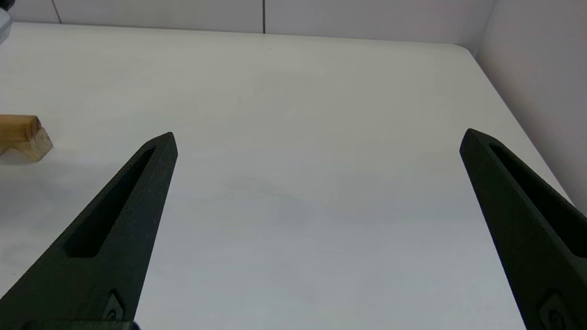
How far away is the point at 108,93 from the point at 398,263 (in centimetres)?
43.4

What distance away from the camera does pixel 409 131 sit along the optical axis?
503 mm

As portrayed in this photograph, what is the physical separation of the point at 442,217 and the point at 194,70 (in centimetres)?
40.6

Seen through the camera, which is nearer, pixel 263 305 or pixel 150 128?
pixel 263 305

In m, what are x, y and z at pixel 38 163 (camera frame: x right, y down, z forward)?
(-0.292, -0.002, 0.383)

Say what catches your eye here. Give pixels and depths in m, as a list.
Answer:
- arched block (8, 135): 0.365 m
- white table (289, 208): 0.379 m

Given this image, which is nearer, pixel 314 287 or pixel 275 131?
pixel 314 287

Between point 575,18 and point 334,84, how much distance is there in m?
0.306

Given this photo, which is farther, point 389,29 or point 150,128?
point 389,29

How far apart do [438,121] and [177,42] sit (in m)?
0.443

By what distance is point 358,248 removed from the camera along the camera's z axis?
0.353 meters

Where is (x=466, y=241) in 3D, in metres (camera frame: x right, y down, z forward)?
(0.169, 0.075, 0.374)

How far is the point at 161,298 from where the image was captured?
0.290m

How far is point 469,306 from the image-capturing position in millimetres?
321

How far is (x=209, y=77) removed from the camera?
0.552 meters

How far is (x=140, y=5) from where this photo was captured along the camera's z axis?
24.34 inches

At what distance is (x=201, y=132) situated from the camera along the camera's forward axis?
451mm

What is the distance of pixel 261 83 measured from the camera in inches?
21.80
